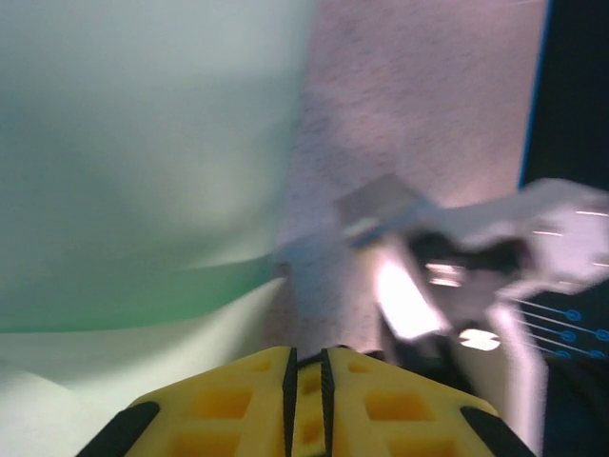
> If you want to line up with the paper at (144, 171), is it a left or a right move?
Left
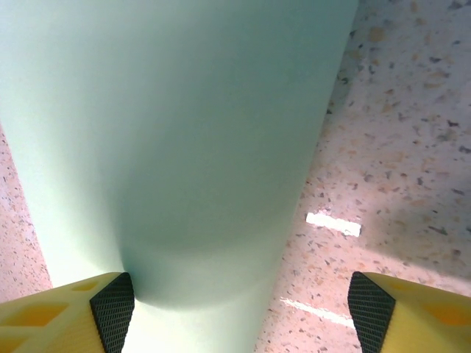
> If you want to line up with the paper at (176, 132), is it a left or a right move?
Left
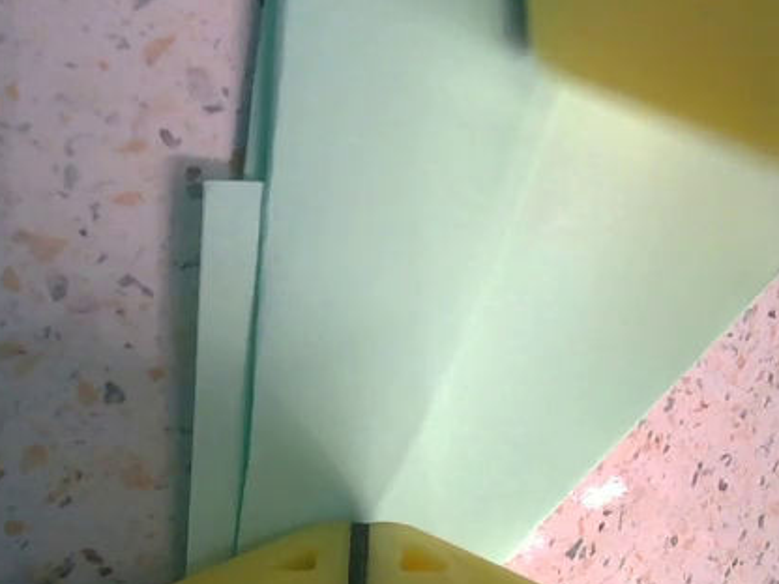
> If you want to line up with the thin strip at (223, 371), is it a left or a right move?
Left
